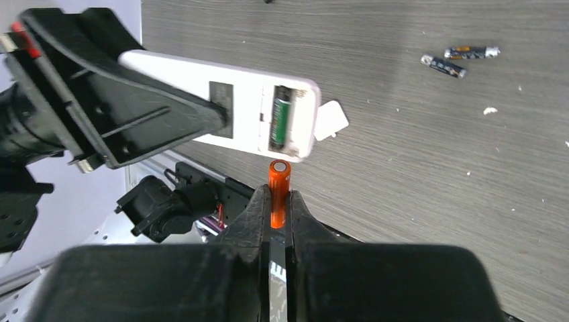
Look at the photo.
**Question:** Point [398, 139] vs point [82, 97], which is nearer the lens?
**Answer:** point [82, 97]

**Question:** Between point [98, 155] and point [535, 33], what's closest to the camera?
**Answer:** point [98, 155]

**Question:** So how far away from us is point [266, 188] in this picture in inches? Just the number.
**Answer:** 5.5

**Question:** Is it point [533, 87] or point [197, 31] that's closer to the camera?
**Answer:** point [533, 87]

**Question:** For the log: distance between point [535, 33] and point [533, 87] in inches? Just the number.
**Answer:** 1.7

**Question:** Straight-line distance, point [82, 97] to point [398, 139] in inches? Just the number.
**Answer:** 11.4

